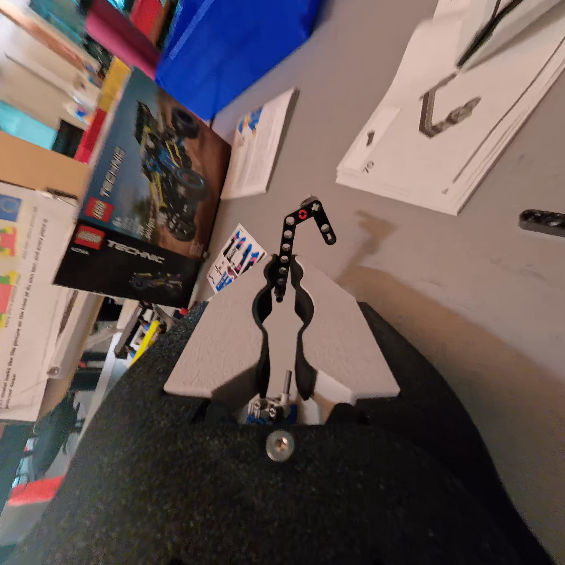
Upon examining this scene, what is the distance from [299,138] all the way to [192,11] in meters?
0.451

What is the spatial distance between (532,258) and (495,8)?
14.1 cm

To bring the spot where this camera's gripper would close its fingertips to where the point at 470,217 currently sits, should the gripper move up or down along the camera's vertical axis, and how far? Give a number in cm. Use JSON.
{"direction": "up", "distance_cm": 2.3}

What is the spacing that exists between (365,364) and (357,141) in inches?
8.02

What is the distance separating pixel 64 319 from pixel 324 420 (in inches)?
13.59

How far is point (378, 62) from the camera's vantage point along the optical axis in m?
0.217

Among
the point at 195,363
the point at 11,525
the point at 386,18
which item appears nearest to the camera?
the point at 195,363

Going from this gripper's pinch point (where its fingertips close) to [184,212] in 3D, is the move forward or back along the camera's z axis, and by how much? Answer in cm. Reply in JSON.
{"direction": "forward", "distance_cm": 15.7}

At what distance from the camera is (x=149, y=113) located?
0.280 meters

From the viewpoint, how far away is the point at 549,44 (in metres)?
0.133

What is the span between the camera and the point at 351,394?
6.4 centimetres

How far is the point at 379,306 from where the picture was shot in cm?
15.8

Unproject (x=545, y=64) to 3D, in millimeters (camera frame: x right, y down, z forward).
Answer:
(147, -122, 132)

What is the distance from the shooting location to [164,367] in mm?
70

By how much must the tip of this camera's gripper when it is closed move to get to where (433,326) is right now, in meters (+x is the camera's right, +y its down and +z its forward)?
(0.086, 0.040, -0.018)

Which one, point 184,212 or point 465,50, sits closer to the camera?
point 465,50

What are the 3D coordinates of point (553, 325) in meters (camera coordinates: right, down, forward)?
(0.120, 0.019, 0.105)

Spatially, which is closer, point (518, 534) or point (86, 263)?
point (518, 534)

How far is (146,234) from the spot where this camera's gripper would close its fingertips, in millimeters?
207

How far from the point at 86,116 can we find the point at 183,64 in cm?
205.1

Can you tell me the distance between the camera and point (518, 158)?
5.10 inches

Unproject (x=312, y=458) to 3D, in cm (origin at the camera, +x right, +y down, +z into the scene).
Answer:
(0.6, 3.6, 4.8)

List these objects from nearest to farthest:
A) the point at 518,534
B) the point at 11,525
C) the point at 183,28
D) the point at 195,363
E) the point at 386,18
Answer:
the point at 518,534 < the point at 195,363 < the point at 386,18 < the point at 183,28 < the point at 11,525

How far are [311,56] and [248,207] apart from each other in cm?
20.2

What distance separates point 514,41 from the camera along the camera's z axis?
145 millimetres

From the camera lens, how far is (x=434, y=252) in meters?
0.145

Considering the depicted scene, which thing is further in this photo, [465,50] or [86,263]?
[86,263]
